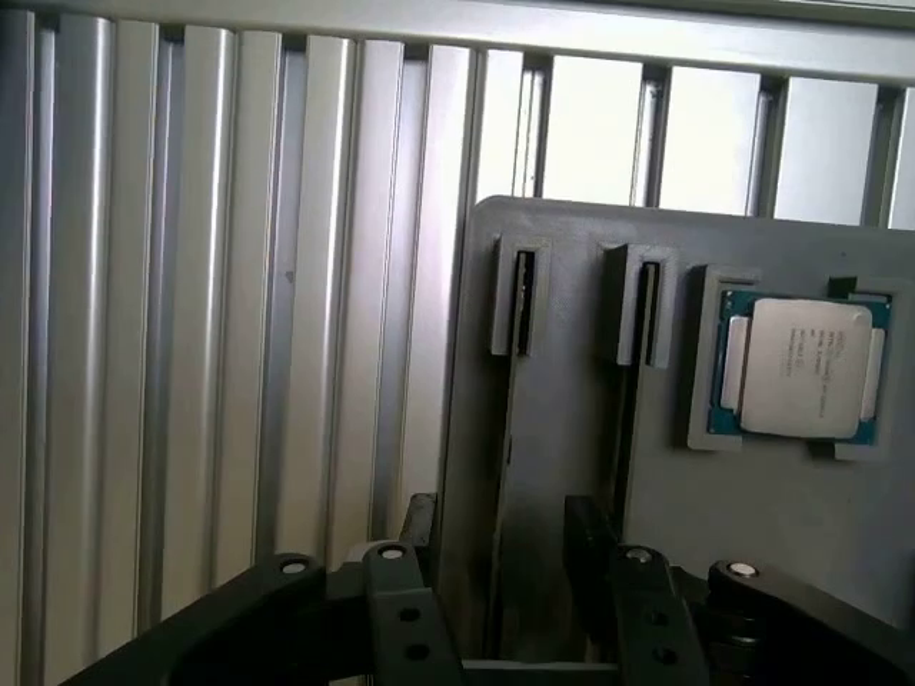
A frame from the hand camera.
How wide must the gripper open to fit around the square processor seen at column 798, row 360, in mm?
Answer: 51
